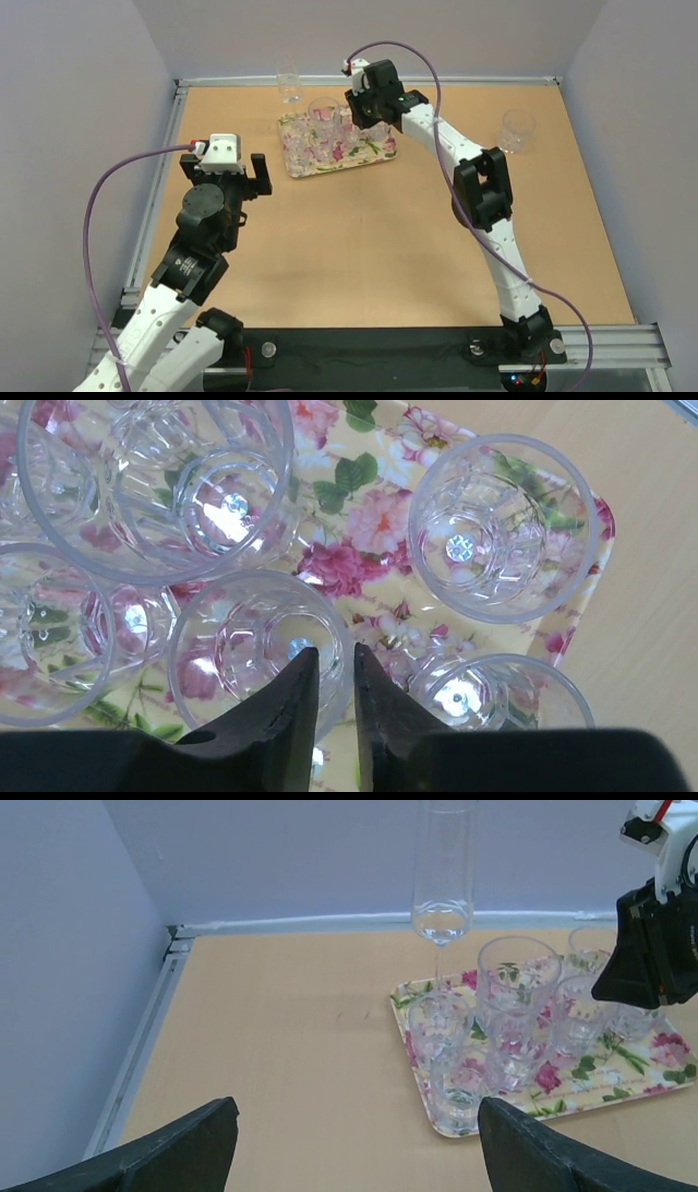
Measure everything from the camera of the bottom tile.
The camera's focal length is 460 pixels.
sideways offset the tall flute at [446, 864] vs gripper
Give it in centimeters. Use a full sentence.
Answer:
Centering the tool tip on the tall flute at [446, 864] calls for a sideways translation of 6.6 centimeters right.
From this vantage point, how far off is the tall flute at [446, 864] in centimeters? Use a full sentence.
Answer:
From the look of it, the tall flute at [446, 864] is 38.2 centimeters from the camera.
